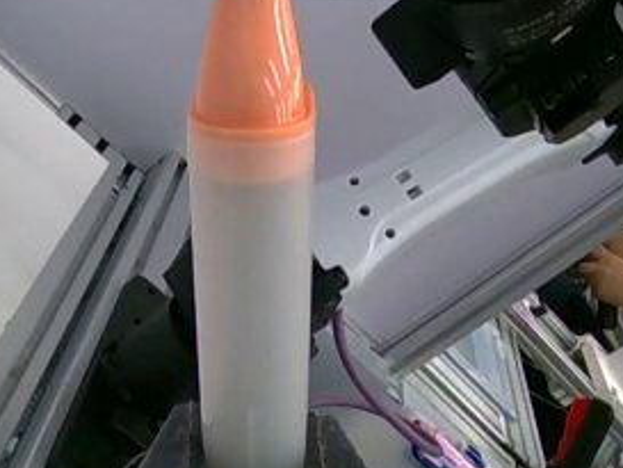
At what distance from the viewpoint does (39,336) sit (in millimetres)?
517

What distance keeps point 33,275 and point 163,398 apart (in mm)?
118

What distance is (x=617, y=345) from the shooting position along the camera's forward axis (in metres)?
1.543

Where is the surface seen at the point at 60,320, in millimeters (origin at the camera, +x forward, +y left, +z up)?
(541, 155, -54)

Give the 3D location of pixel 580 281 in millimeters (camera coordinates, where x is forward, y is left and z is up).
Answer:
(1715, -513, -94)

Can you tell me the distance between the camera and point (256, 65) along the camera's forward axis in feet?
0.301

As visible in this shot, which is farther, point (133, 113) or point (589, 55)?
point (133, 113)

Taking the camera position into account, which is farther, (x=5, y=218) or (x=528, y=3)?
(x=5, y=218)

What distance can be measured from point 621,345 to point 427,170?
3.792 feet

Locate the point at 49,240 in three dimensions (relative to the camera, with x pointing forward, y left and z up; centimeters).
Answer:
(57.9, 17.2, -0.5)

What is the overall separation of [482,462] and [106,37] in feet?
1.743

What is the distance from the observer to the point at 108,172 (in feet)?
2.359

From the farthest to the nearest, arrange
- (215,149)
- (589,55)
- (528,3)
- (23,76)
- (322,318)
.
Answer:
1. (23,76)
2. (322,318)
3. (589,55)
4. (528,3)
5. (215,149)

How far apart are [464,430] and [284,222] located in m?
0.873

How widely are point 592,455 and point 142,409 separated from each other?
0.695 metres

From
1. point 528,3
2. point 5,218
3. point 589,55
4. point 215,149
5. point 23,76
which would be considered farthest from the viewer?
point 23,76

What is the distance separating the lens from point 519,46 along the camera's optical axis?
0.862 ft

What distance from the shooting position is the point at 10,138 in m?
0.619

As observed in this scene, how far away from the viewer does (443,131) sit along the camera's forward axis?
50.5cm

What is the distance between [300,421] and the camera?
113mm

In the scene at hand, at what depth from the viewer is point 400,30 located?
0.289 m

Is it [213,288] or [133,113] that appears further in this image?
[133,113]

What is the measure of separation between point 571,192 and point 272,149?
737 mm
